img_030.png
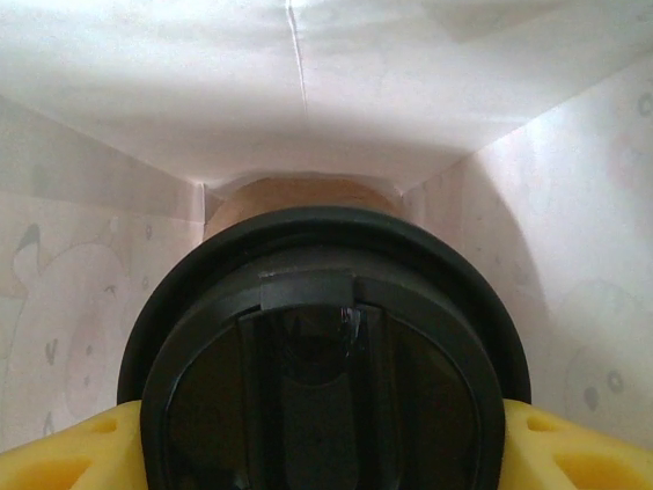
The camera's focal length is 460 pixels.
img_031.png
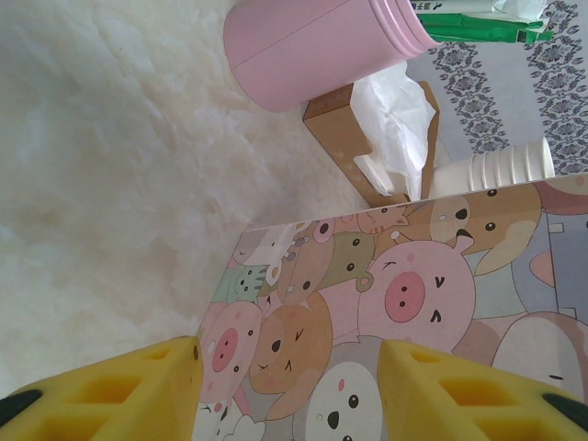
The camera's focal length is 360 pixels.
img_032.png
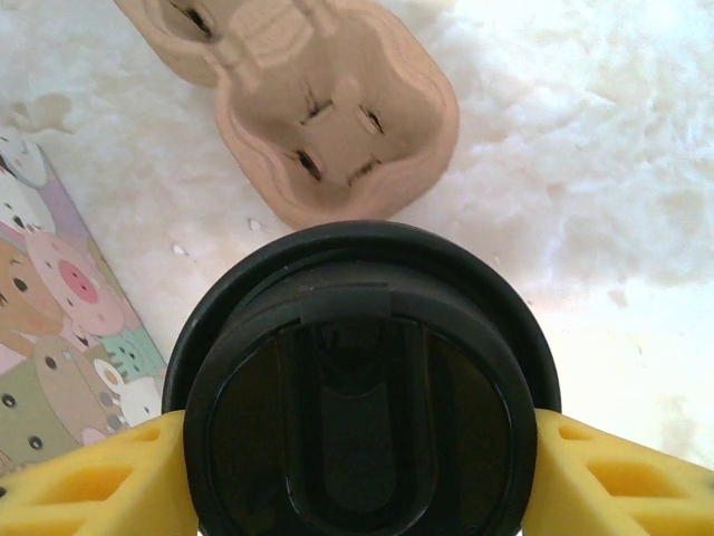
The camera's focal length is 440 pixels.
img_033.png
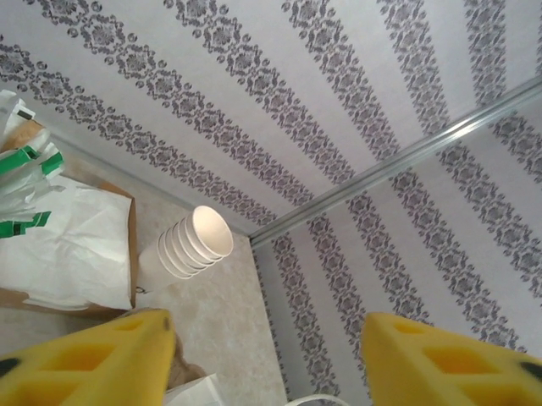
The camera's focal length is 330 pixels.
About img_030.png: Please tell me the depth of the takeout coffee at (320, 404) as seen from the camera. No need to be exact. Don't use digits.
Three inches.
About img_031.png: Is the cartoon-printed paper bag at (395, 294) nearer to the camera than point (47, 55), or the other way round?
The cartoon-printed paper bag at (395, 294).
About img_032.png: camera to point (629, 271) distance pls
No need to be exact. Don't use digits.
Eleven inches.
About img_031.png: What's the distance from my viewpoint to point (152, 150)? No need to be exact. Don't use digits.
Ten inches.
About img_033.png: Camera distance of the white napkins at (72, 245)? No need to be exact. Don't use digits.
Eighteen inches.
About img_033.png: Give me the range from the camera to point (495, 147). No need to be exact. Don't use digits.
Thirty-one inches.
